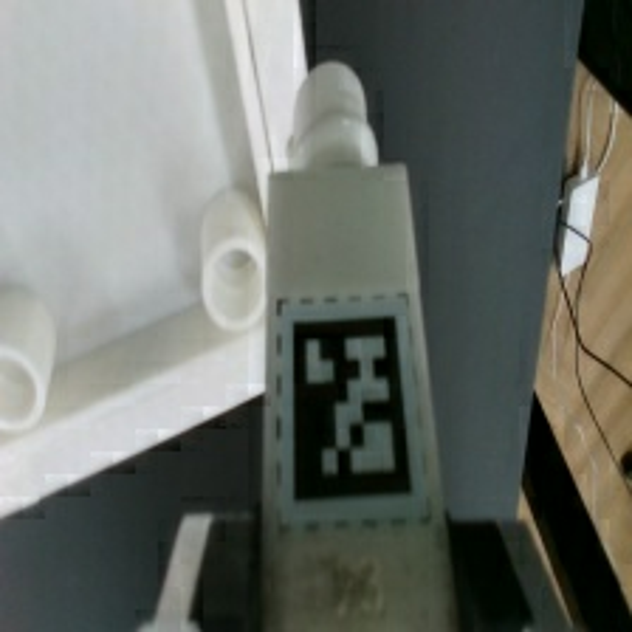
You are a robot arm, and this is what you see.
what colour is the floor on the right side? light wood brown
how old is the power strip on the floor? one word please unknown
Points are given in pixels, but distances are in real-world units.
Determine the distance from the spot at pixel (74, 500) to the spot at pixel (571, 323). 1.546 meters
camera to the round socket at pixel (235, 275) distance pls The camera is 0.232 meters from the round socket at pixel (235, 275).
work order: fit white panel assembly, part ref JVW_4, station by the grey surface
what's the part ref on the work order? JVW_4
Depth to the point at pixel (142, 142), please. About 0.210 meters.
By what amount is the spot at pixel (60, 458) deeper than the spot at pixel (32, 91)? 0.044 meters, approximately.
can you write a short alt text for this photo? a gripper with a black-and-white square-patterned marker beside a white panel with round sockets.
